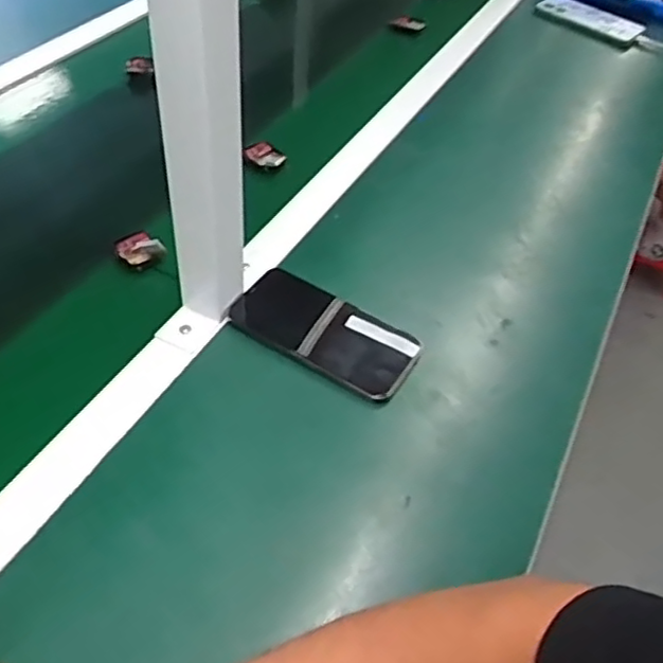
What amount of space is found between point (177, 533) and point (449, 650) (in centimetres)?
19.4

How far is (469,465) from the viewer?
511 mm

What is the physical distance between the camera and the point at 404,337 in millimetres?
573

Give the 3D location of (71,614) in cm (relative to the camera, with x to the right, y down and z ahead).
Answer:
(-15.9, 17.3, 41.2)

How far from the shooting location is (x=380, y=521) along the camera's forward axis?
0.468 m

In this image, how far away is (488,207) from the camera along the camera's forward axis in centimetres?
67.3

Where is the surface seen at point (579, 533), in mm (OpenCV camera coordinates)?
(411, 334, 1117)

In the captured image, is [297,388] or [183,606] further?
[297,388]

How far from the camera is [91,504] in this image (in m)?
0.455

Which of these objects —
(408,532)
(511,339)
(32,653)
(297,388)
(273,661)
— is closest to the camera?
(273,661)

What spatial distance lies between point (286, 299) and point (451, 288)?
0.159m

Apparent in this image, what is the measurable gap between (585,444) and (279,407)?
77.0 cm

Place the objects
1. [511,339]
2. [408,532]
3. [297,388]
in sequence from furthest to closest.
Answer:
[511,339], [297,388], [408,532]

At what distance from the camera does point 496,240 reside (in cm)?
66.0

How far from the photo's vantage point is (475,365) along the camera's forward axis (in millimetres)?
566

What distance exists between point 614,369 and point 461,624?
94.1 cm

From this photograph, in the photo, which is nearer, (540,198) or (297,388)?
(297,388)

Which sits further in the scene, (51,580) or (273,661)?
(51,580)

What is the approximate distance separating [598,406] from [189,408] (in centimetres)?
82.6

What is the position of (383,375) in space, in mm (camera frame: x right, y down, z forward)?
(42, 35, 540)

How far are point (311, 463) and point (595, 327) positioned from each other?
13.18 inches

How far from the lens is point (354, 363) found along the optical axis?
544mm

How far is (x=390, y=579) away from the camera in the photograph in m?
0.444
